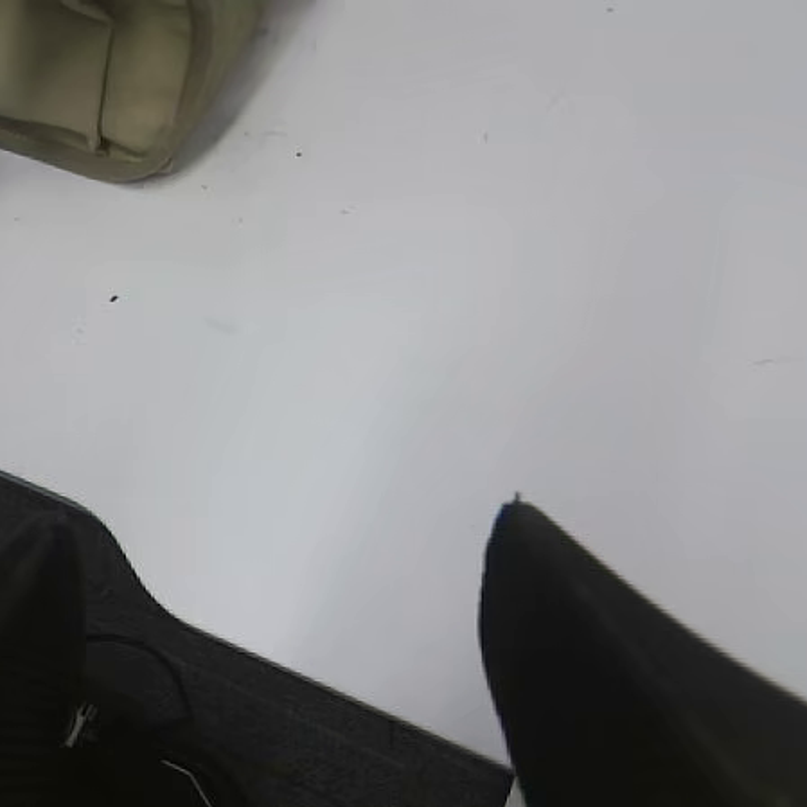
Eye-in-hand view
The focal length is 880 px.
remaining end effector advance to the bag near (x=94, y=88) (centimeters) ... 28
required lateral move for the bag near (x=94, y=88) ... left
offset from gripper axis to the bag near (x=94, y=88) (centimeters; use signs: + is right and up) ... [-7, 4]
